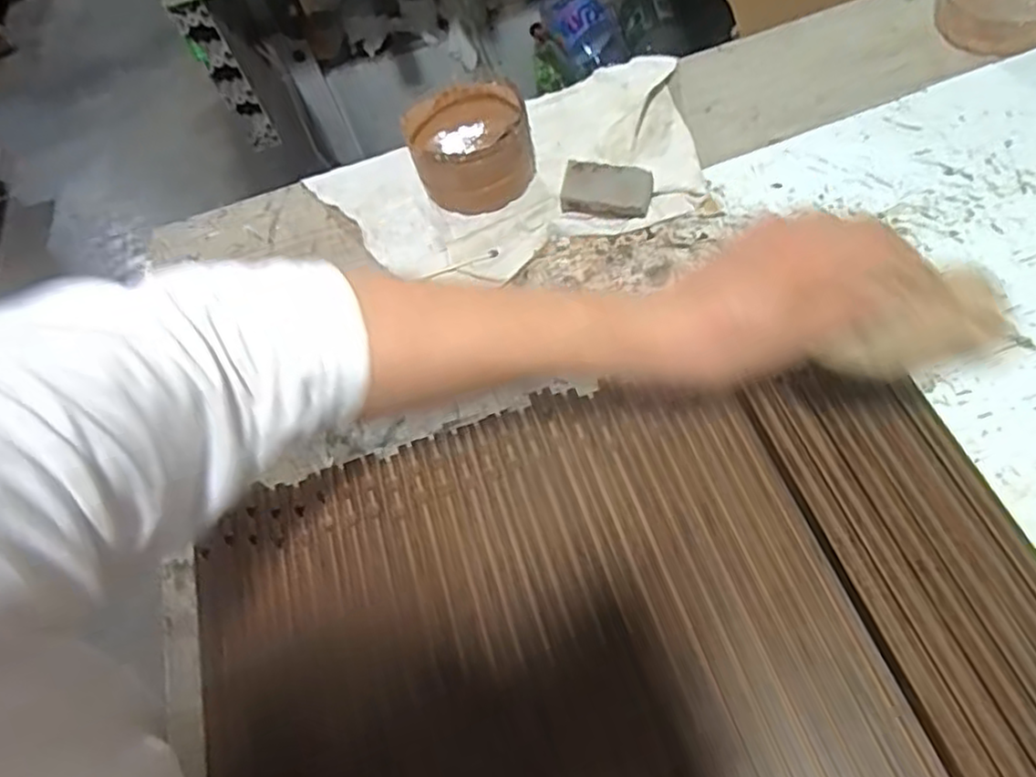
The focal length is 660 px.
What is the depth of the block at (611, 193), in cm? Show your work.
Opposite edges: (561, 185), (652, 195)
True size ≈ 7.4 cm
Size in pixels = √((652 − 561)² + (195 − 185)²) = 92 px
Depth = focal length × true size / size in pixels = 660 × 7.4 / 92 = 53.1 cm
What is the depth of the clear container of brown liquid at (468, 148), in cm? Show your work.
Opposite edges: (407, 148), (534, 148)
True size ≈ 11.1 cm
Size in pixels = 534 − 407 = 127 px
Depth = focal length × true size / size in pixels = 660 × 11.1 / 127 = 57.7 cm
